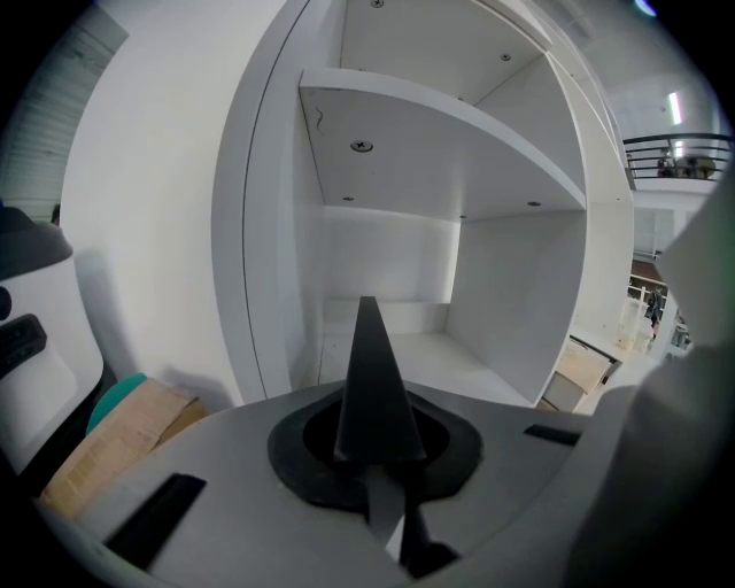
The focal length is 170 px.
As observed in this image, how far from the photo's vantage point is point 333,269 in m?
0.312

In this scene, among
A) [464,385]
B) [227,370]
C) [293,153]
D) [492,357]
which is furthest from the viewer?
[227,370]

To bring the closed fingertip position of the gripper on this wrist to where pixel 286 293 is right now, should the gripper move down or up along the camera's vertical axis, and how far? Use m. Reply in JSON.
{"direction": "up", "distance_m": 0.054}

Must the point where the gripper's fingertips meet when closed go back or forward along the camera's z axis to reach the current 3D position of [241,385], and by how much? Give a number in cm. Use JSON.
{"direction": "back", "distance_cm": 3.8}

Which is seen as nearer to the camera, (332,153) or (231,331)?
(231,331)

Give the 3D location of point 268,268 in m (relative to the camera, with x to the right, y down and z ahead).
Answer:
(-0.040, -0.010, 0.063)

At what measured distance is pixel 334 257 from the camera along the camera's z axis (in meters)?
0.308

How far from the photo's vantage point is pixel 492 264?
0.238 metres

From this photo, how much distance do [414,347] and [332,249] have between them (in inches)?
8.96

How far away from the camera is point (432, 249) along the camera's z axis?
335 mm

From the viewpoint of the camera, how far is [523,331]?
0.180 metres

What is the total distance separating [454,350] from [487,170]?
0.276 metres

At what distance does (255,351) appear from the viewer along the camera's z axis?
7.0 centimetres

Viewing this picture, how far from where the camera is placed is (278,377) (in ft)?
0.245

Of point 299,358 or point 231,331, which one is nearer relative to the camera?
point 231,331

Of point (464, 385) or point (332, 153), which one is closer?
point (332, 153)

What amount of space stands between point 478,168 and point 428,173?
0.139 feet

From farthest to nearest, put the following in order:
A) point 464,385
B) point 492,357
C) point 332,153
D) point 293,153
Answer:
point 492,357, point 464,385, point 332,153, point 293,153

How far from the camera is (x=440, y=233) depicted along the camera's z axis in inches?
12.98

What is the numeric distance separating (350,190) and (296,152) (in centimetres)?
13.2

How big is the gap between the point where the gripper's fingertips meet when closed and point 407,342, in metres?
0.212

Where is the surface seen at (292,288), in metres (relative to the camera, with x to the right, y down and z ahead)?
(-0.041, -0.003, 0.088)

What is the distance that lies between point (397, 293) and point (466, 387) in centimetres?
20.7

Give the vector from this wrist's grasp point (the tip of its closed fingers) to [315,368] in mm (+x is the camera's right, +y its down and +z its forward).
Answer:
(-64, 25, 60)

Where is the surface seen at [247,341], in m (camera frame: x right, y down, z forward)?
(-0.055, 0.022, 0.068)

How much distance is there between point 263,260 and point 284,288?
17mm

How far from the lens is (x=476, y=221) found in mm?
266
